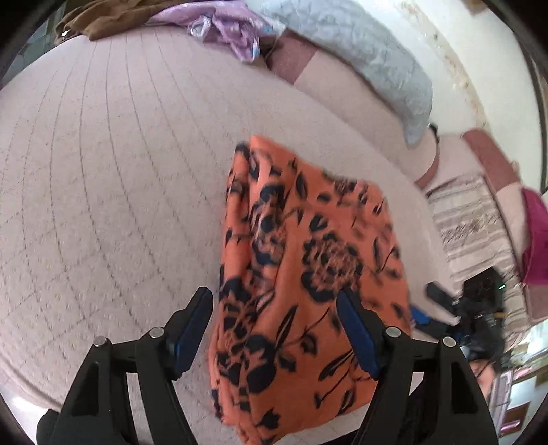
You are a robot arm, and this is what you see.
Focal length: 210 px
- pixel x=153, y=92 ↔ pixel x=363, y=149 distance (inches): 18.1
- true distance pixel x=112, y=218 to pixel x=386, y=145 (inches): 25.3
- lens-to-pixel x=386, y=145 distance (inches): 20.2
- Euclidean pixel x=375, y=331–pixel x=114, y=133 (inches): 9.6
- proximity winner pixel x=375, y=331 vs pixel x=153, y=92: pixel x=375, y=331
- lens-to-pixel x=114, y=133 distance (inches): 5.5
